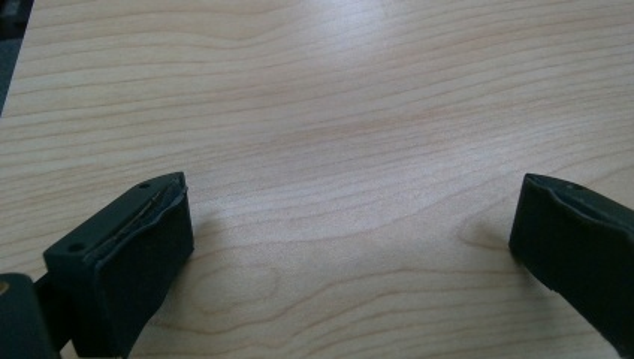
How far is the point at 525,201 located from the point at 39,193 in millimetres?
144

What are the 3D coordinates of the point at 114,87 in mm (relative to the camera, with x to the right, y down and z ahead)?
(-76, -35, 121)

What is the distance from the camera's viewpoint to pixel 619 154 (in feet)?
0.359

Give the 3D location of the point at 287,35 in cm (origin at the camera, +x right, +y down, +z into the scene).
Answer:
(-1.2, -5.9, 13.1)

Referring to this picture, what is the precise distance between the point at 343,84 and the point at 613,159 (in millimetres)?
96

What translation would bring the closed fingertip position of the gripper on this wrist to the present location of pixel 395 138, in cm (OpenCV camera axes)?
(1.7, -1.6, 0.1)

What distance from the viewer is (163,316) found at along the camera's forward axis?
9.0 cm

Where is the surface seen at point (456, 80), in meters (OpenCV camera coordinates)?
(0.053, -0.038, 0.122)

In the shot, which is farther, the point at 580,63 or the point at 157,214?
the point at 580,63

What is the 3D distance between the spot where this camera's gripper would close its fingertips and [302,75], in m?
0.046

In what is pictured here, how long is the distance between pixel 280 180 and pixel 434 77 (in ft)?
0.232

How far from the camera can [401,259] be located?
0.313 feet

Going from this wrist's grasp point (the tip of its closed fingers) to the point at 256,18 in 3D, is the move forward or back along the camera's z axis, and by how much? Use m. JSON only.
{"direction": "forward", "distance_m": 0.023}

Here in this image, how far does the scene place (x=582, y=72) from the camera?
0.124 meters

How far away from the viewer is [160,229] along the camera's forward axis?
7.1cm

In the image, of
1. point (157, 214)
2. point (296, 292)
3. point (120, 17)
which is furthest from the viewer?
point (120, 17)

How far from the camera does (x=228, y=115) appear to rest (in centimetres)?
11.6

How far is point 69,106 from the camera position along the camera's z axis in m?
0.118

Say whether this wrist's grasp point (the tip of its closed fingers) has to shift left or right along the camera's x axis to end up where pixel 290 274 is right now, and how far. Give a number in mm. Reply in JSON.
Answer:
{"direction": "left", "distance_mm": 17}

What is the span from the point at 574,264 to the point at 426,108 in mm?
68

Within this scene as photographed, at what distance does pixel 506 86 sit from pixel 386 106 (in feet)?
0.154

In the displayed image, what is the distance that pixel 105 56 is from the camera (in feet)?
0.418

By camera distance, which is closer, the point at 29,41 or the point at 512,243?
the point at 512,243

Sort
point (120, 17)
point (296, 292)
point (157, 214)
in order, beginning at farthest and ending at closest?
point (120, 17) → point (296, 292) → point (157, 214)

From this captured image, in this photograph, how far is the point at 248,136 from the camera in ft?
0.369

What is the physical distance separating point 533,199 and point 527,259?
1.8 centimetres
